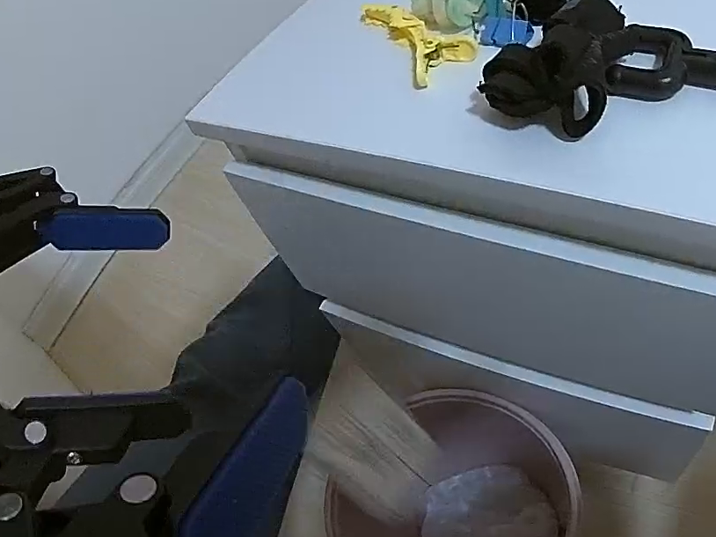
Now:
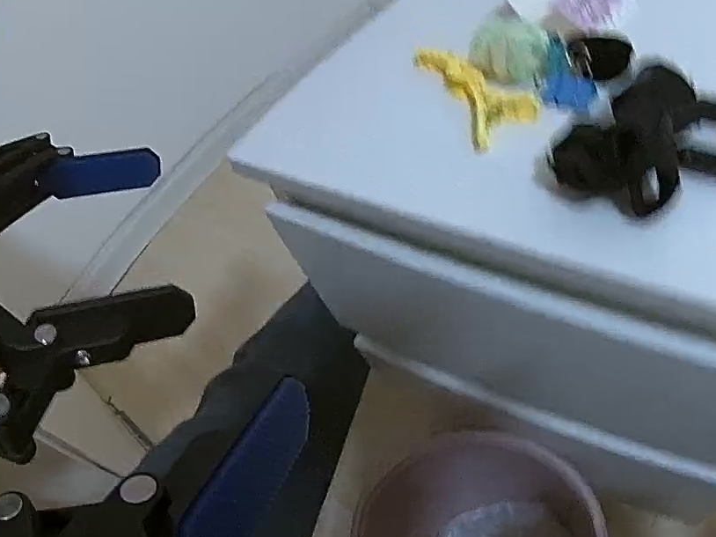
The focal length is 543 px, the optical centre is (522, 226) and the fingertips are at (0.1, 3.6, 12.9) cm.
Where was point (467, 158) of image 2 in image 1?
[407, 96]
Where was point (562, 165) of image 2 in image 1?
[493, 89]
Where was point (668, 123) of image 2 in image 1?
[596, 47]
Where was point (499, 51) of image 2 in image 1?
out of view
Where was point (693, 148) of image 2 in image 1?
[624, 70]
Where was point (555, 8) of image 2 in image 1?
out of view
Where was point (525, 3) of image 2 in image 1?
out of view
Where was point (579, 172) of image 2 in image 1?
[509, 95]
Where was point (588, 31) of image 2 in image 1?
out of view
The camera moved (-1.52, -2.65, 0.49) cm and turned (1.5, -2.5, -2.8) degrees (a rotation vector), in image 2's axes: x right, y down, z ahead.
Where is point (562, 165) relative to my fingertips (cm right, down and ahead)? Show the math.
In image 1: (493, 89)
Lens distortion: small
Without the rotation = (493, 89) rotated by (-1.5, 2.5, 2.8) degrees = (523, 103)
Shift in y = 103 - 165 = -62 px
Pixels from centre = 103 - 226 = -123 px
Depth = (focal length * move down - pixels from centre * move ahead) / shift = (543 * (-2.65) - (-123) * 0.49) / (-62) = (-1438.95 - (-60.27)) / (-62) = -1378.68 / (-62) = 22.2 cm
Right of the camera = (x - centre x) * depth / focal length = (562 - 522) * 22.2 / 543 = 1.6 cm
Down from the camera = (y - centre y) * depth / focal length = (165 - 226) * 22.2 / 543 = -2.5 cm
From the fingertips = (right, down, depth) - fingertips = (1.6, -2.5, 22.2) - (0.1, 3.6, 12.9) = (1.5, -6.1, 9.3) cm
If I closed now, would that point be between the fingertips? no
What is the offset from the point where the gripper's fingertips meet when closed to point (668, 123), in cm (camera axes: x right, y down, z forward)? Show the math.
In image 1: (596, 47)
Lens distortion: too large to triangulate
Estimated depth: about 21.2 cm
Right of the camera: about 5.9 cm
Down from the camera: about -4.2 cm
From the fingertips = (right, down, depth) - fingertips = (5.9, -4.2, 21.2) - (0.1, 3.6, 12.9) = (5.8, -7.8, 8.3) cm
If I closed now, would that point be between the fingertips? no
